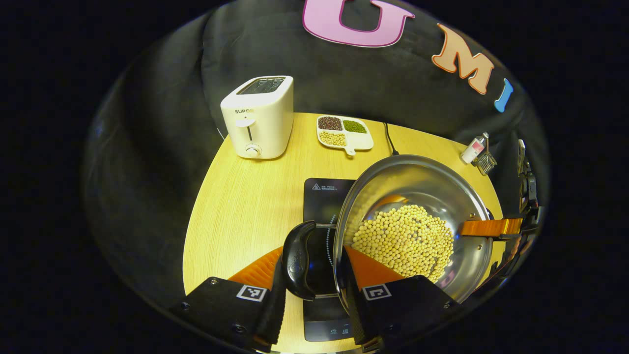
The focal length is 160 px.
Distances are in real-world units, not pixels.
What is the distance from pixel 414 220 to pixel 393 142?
10.40 inches

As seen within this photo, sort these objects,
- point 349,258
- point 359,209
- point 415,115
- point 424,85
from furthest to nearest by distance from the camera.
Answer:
point 415,115, point 424,85, point 359,209, point 349,258

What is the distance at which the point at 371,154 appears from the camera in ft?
1.103

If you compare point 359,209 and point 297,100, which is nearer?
point 359,209

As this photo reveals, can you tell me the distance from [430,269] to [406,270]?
4.9 centimetres

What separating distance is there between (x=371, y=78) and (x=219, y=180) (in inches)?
17.72

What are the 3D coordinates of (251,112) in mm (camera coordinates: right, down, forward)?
(-95, -118, 201)

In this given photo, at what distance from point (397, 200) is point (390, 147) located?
0.705ft

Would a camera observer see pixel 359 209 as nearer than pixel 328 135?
Yes

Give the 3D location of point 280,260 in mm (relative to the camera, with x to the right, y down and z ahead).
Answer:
(-29, 74, 113)

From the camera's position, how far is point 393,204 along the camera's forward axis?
20.7cm

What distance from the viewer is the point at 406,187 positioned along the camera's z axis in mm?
200

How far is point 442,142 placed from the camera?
44.3cm

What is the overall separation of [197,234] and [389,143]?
0.483 m

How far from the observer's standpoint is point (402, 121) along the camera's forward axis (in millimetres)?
426

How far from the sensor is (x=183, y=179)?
46.4 cm

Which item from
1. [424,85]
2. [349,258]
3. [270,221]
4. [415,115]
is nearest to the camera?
[349,258]

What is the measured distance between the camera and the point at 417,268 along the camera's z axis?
159 mm

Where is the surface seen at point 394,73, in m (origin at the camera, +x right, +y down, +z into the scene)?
(0.212, -0.324, 0.279)

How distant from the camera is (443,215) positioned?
196 mm

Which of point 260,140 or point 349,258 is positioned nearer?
point 349,258

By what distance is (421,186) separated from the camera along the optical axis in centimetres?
19.6

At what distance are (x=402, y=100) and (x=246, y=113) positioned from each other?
1.395ft
